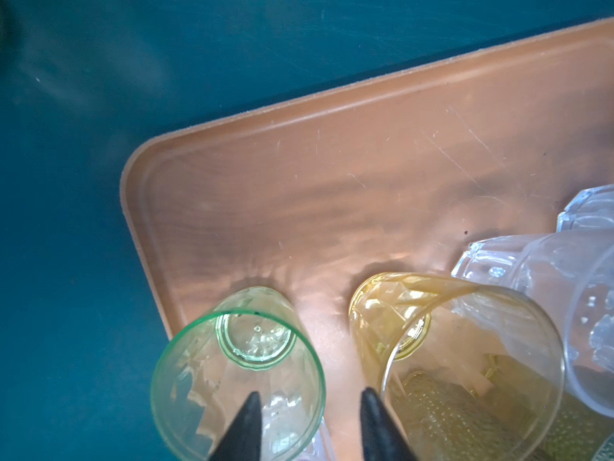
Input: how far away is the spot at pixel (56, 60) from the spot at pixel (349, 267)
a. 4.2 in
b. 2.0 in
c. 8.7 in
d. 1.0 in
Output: c
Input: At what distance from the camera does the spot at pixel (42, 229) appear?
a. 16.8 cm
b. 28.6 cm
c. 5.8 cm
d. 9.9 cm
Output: a
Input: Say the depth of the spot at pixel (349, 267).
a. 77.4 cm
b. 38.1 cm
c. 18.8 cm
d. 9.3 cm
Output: c
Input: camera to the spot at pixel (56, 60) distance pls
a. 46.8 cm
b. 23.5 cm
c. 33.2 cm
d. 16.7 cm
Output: d
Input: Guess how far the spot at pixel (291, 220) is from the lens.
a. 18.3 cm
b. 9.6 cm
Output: a
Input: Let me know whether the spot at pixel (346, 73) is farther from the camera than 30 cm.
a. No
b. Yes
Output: a
